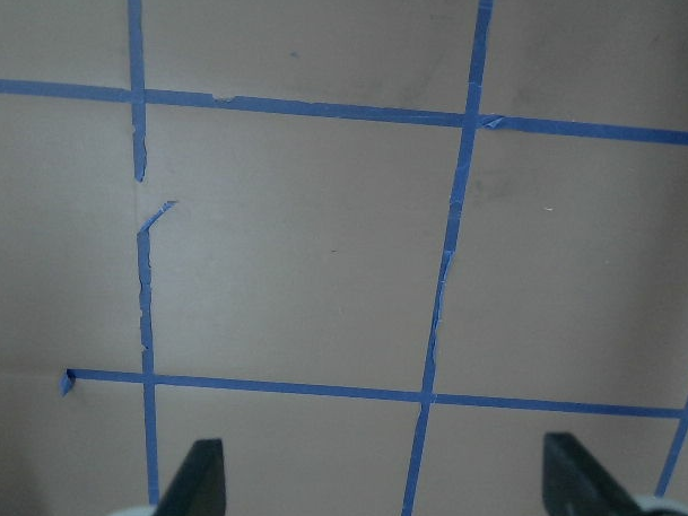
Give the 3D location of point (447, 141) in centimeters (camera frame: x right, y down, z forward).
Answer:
(7.7, -8.7, 39.1)

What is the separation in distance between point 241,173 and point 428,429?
0.916 ft

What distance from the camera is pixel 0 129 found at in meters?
0.39

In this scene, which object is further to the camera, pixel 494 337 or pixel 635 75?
pixel 494 337

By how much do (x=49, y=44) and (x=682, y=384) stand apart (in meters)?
0.58

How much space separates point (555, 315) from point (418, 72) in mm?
227

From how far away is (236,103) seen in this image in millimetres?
381

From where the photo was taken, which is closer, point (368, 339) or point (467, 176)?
point (467, 176)

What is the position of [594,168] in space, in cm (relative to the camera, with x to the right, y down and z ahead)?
(19.0, -6.8, 39.8)

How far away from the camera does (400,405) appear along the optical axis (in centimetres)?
46.6

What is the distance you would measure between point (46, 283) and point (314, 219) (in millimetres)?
227

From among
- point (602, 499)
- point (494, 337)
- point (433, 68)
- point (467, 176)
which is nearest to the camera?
point (602, 499)

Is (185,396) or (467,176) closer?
(467,176)

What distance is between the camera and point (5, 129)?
38.6 cm

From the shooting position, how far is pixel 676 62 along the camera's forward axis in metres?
0.37

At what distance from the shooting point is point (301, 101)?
14.99 inches

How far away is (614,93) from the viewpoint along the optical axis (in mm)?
380

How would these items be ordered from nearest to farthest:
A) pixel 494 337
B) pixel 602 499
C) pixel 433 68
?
1. pixel 602 499
2. pixel 433 68
3. pixel 494 337

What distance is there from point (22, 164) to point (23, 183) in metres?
0.01

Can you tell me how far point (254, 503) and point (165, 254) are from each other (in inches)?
10.15

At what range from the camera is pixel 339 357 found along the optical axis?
45.0cm

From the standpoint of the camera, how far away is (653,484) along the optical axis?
49.6 cm

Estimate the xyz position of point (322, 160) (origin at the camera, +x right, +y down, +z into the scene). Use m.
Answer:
(-0.016, -0.073, 0.395)
